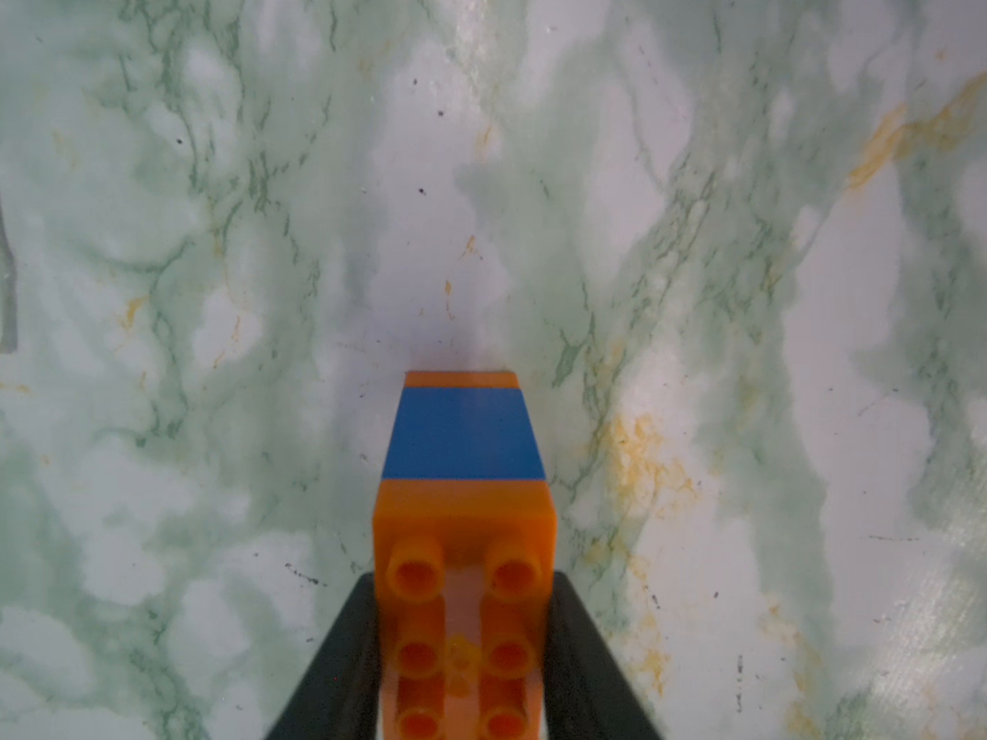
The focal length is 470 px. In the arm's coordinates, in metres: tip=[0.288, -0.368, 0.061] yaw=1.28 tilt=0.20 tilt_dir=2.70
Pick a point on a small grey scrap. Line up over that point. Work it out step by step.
Small grey scrap: pixel (10, 302)
Where the gripper would land: (453, 597)
Offset right in the image ~ -0.113 m
Offset up in the image ~ 0.050 m
Image right, in the arm's axes = (cos(yaw), sin(yaw)) = (cos(1.28), sin(1.28)) = (0.287, 0.958)
Image up, in the arm's axes = (-sin(yaw), cos(yaw)) = (-0.958, 0.287)
Move = offset right * image right + offset up * image up = -0.113 * (0.287, 0.958) + 0.050 * (-0.958, 0.287) = (-0.080, -0.094) m
Goal = tip + move = (0.288, -0.368) + (-0.080, -0.094) = (0.208, -0.462) m
Length of the move = sqrt((-0.080)**2 + (-0.094)**2) = 0.123 m
Lined up to begin with (within 0.02 m)? 0.123 >= 0.02, so no
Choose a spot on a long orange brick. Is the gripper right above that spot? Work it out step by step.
Long orange brick: pixel (461, 520)
Where the gripper would land: (453, 597)
Offset right in the image ~ 0.000 m
Offset up in the image ~ 0.026 m
Image right, in the arm's axes = (cos(yaw), sin(yaw)) = (cos(1.28), sin(1.28)) = (0.287, 0.958)
Image up, in the arm's axes = (-sin(yaw), cos(yaw)) = (-0.958, 0.287)
Move = offset right * image right + offset up * image up = 0.000 * (0.287, 0.958) + 0.026 * (-0.958, 0.287) = (-0.025, 0.007) m
Goal = tip + move = (0.288, -0.368) + (-0.025, 0.007) = (0.263, -0.361) m
Length of the move = sqrt((-0.025)**2 + 0.007**2) = 0.026 m
Lined up (within 0.02 m)? 0.026 >= 0.02, so no
